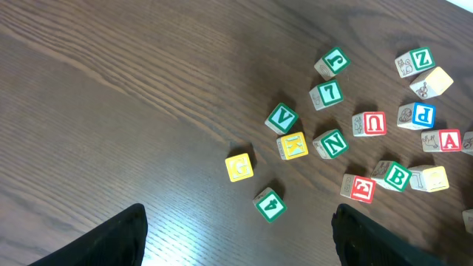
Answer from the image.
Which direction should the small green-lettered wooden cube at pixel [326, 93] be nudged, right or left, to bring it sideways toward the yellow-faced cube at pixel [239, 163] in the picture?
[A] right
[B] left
[B] left
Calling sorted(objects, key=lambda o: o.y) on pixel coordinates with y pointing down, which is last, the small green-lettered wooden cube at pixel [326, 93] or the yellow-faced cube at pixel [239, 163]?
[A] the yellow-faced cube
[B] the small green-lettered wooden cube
[A] the yellow-faced cube
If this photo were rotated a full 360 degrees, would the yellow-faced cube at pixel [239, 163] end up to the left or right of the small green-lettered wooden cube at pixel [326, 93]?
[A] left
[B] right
[A] left
